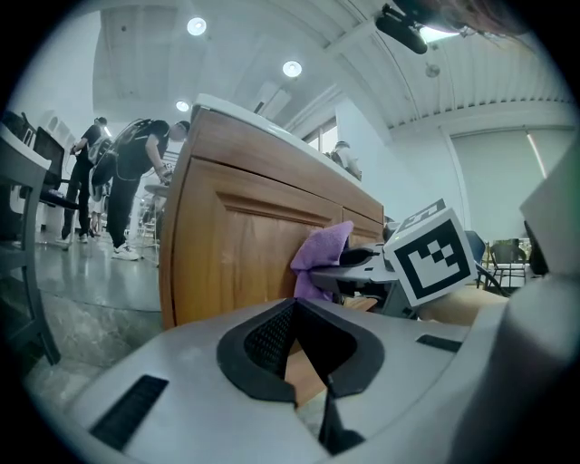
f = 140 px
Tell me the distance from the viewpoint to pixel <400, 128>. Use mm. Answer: 1829 mm
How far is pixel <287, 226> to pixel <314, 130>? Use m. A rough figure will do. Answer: 5.56 m
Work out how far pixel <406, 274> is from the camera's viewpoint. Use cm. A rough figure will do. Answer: 9 cm
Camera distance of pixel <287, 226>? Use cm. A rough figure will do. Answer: 20 cm
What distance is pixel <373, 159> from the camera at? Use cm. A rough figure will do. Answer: 231 cm
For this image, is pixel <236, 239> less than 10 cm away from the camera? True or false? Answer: false
